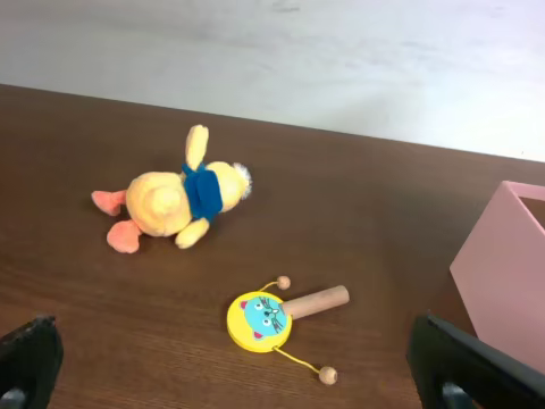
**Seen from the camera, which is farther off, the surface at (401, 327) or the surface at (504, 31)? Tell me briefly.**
The surface at (504, 31) is more distant.

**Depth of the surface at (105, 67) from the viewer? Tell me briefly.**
Approximately 58.5cm.

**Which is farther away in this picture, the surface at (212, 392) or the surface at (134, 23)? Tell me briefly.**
The surface at (134, 23), it's more distant.

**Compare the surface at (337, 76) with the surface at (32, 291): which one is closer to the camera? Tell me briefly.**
It looks like the surface at (32, 291) is nearer.

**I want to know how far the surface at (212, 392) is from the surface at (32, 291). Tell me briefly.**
Approximately 16.7cm.

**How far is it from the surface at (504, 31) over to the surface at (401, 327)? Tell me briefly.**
44.4cm

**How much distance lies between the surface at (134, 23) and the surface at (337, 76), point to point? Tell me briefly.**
They're about 32.1cm apart.

